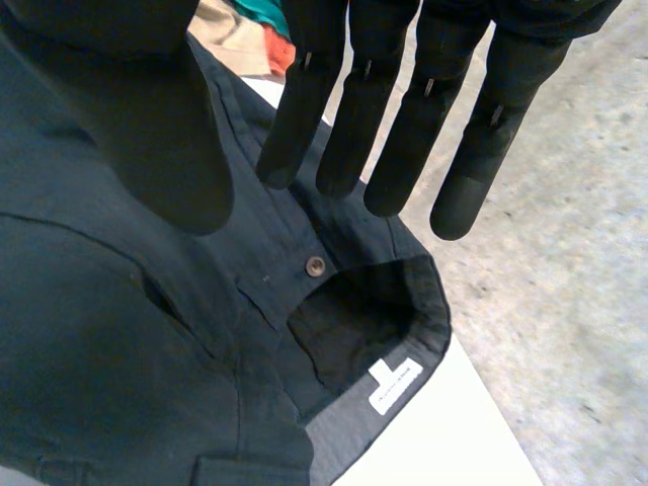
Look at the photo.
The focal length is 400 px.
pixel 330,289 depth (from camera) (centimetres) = 40.3
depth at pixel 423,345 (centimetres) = 38.5
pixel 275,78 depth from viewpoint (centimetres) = 63.2
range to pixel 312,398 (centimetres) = 30.4
